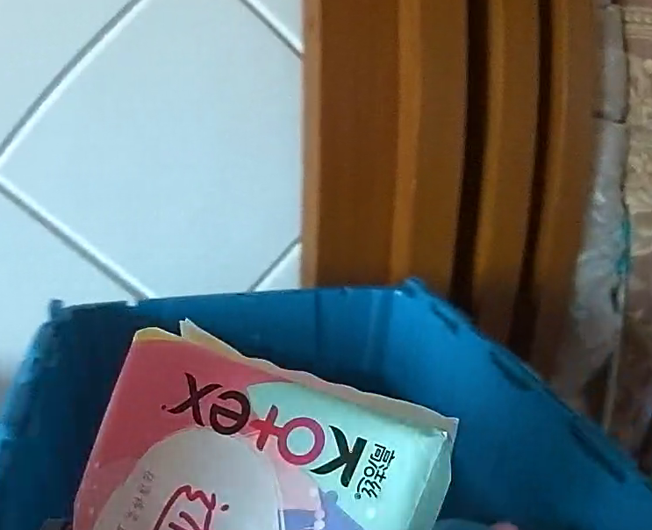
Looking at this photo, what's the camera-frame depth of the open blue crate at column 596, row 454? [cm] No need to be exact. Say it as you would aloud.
thirty centimetres

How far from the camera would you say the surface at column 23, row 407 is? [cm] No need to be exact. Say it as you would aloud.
thirty-four centimetres

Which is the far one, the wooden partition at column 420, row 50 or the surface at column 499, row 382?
the wooden partition at column 420, row 50

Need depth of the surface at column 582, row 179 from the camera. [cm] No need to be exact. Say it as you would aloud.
eighty-one centimetres

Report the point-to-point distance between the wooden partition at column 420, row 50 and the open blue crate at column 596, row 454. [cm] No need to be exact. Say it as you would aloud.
fifty-two centimetres

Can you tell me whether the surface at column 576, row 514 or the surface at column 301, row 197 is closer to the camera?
the surface at column 576, row 514

